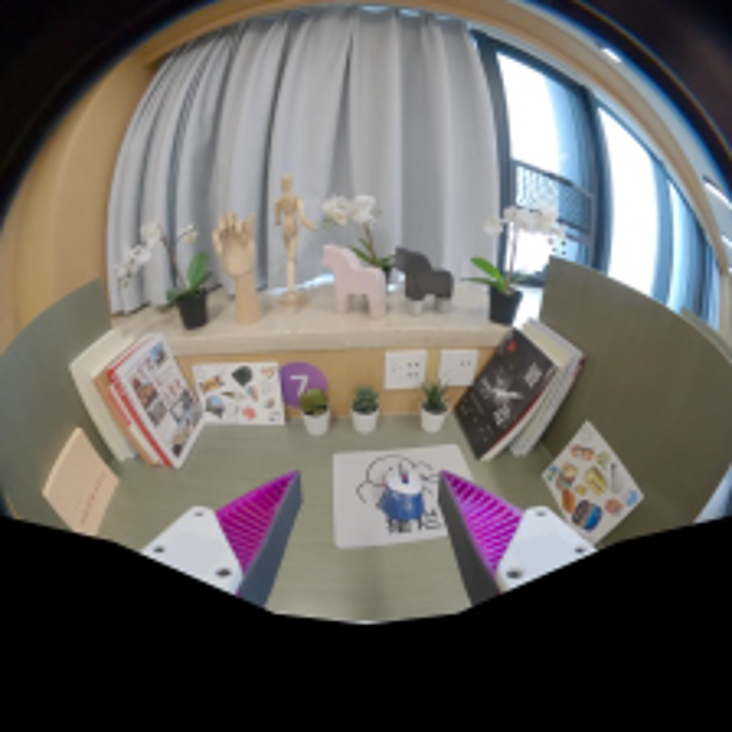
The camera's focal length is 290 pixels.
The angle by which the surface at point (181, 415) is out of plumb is 13°.
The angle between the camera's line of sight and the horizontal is 30°.
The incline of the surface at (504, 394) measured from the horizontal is 65°.
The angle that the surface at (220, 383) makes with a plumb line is 10°.
